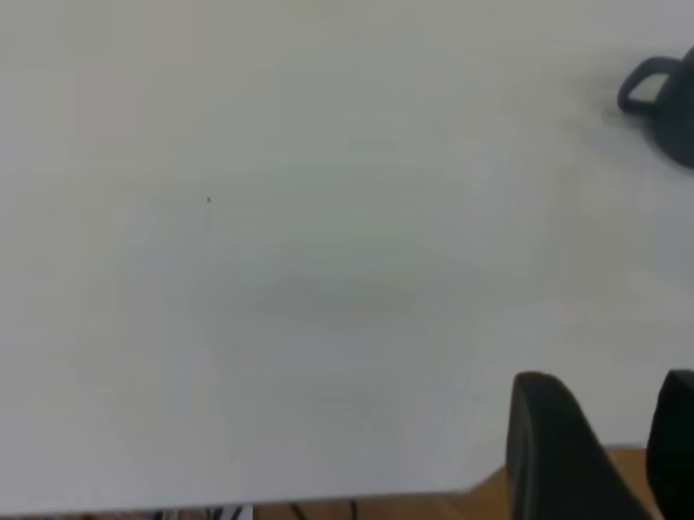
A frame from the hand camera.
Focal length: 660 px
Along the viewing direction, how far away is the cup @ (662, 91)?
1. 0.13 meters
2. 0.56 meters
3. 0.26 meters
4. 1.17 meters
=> 2.
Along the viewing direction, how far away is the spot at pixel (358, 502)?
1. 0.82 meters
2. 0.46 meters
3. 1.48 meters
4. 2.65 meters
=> 2.
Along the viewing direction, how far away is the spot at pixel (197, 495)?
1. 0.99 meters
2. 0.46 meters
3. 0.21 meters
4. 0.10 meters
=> 2.
